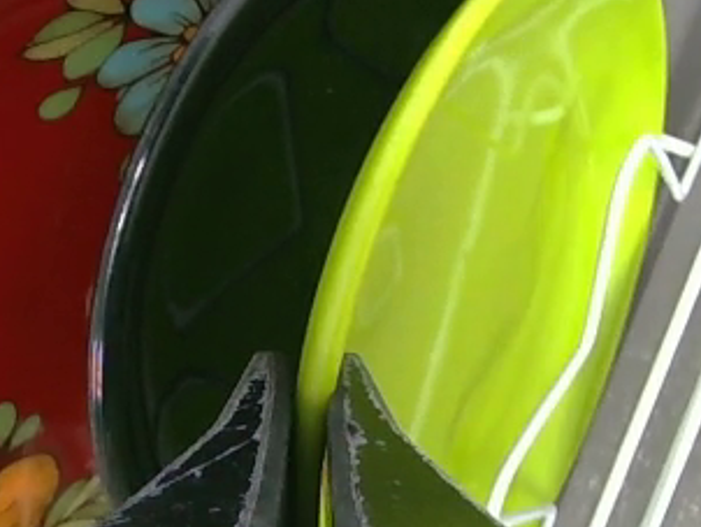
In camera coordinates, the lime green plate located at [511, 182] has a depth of 7.9 inches.
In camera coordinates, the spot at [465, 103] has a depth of 6.9 inches.
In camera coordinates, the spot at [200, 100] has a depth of 5.3 inches.
